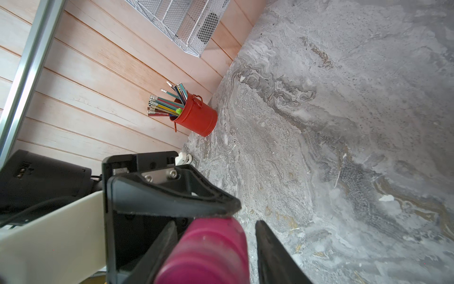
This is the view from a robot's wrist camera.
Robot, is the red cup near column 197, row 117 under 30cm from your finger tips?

No.

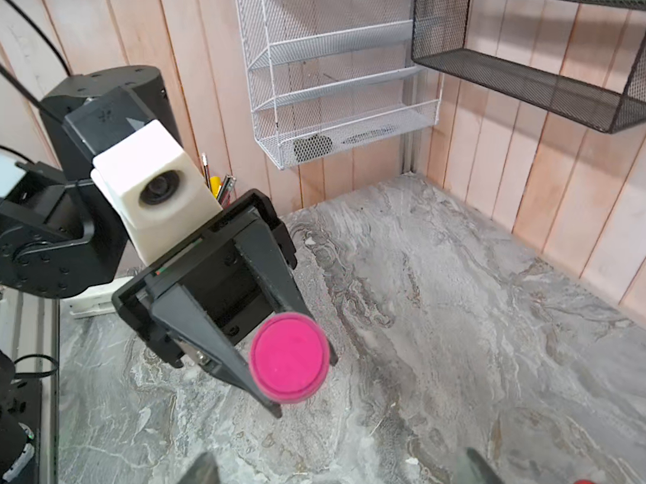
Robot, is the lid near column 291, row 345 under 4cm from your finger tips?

No.

